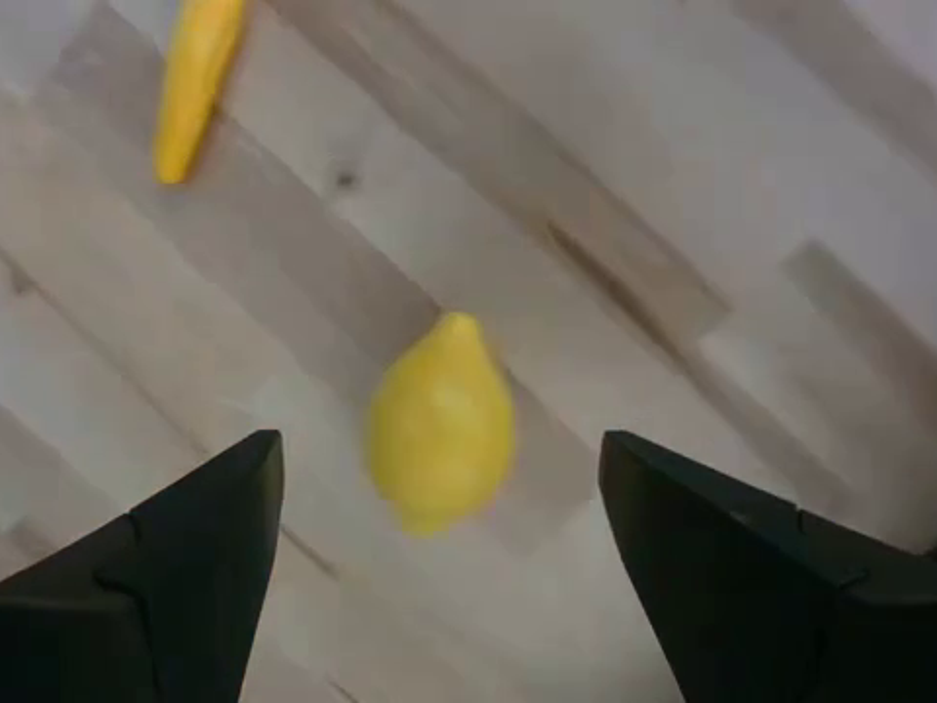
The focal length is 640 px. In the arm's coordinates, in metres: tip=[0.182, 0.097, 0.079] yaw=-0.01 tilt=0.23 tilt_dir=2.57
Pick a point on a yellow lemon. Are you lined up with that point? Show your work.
Yellow lemon: pixel (442, 424)
Where the gripper would land: (487, 356)
Gap right in the image ≈ -0.011 m
Gap up in the image ≈ -0.017 m
Image right, in the arm's axes = (cos(yaw), sin(yaw)) = (cos(-0.01), sin(-0.01)) = (1.000, -0.010)
Image up, in the arm's axes = (-sin(yaw), cos(yaw)) = (0.010, 1.000)
Move = gap right · image right + gap up · image up = -0.011 · (1.000, -0.010) + (-0.017) · (0.010, 1.000) = (-0.011, -0.017) m
Goal = tip + move = (0.182, 0.097) + (-0.011, -0.017) = (0.171, 0.080) m
Length of the move = √((-0.011)² + (-0.017)²) = 0.02025 m
Lined up (within 0.02 m)? 0.02025 ≥ 0.02, so no
